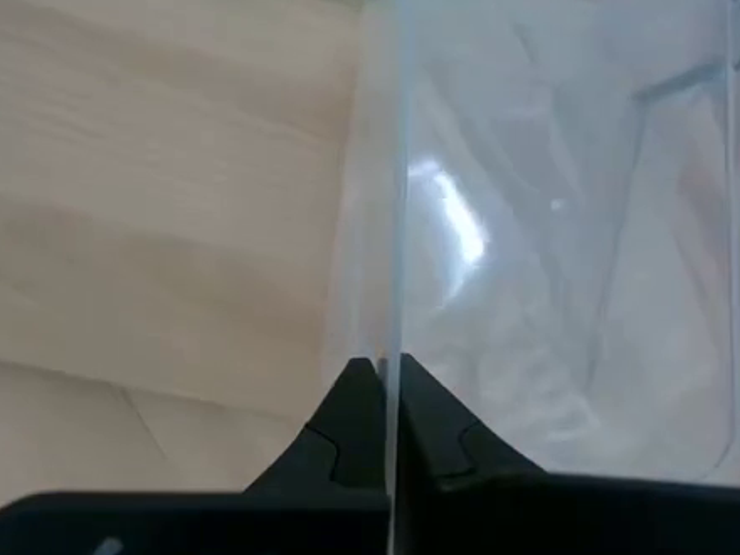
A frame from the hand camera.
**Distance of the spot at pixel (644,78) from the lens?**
I'd say 0.321 m.

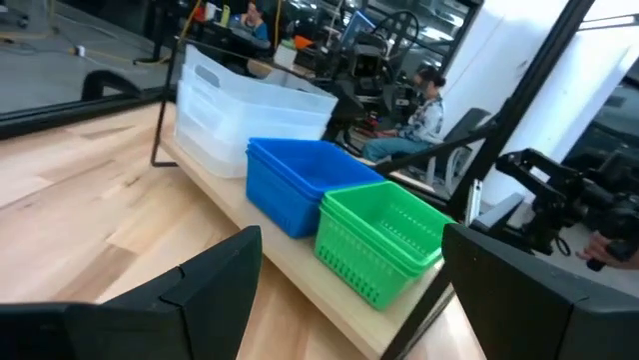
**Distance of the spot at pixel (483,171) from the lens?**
I'd say 0.767 m.

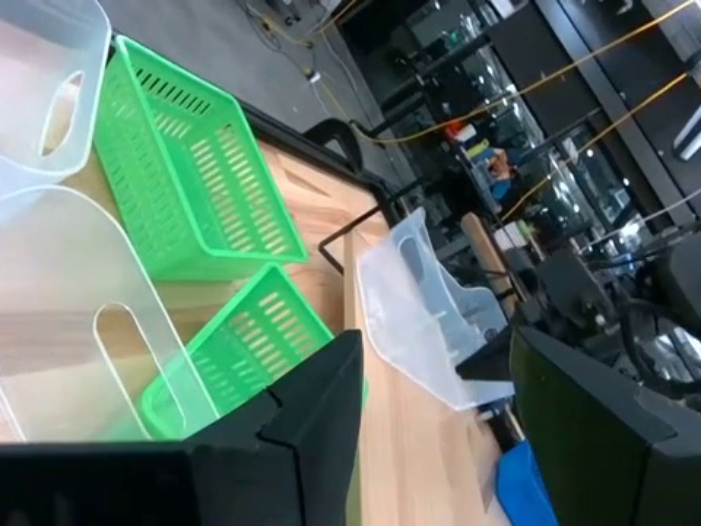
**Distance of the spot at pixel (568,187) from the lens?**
I'd say 3.758 m.

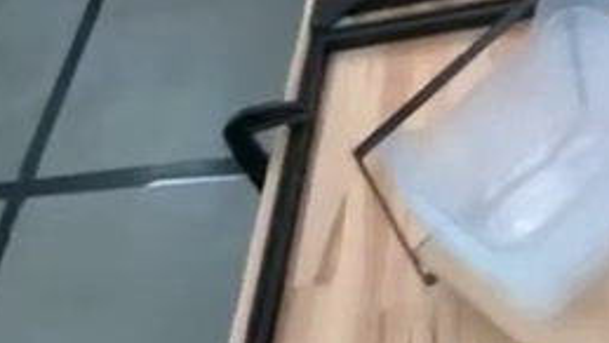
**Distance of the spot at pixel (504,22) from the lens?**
I'd say 0.727 m.

